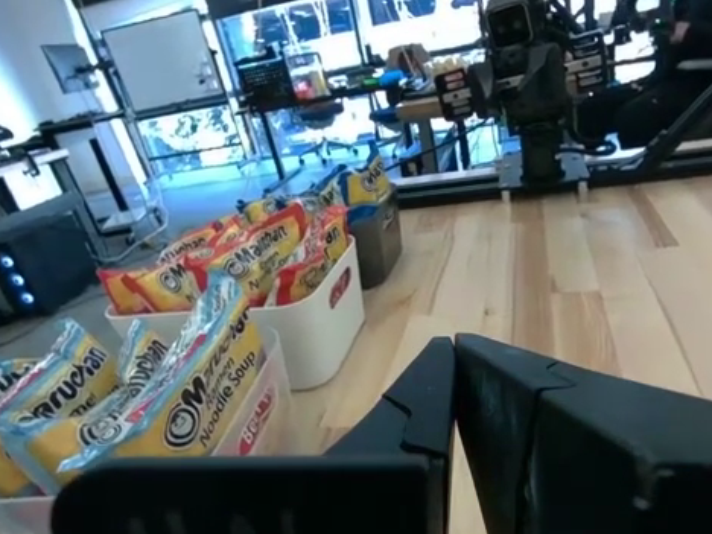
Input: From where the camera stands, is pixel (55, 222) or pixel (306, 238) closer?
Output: Pixel (306, 238)
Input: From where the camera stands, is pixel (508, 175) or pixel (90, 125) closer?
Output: Pixel (508, 175)
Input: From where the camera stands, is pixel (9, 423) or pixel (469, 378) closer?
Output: Pixel (469, 378)
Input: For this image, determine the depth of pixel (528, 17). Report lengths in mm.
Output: 503 millimeters
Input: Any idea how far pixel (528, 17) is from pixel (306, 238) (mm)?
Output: 331 millimeters
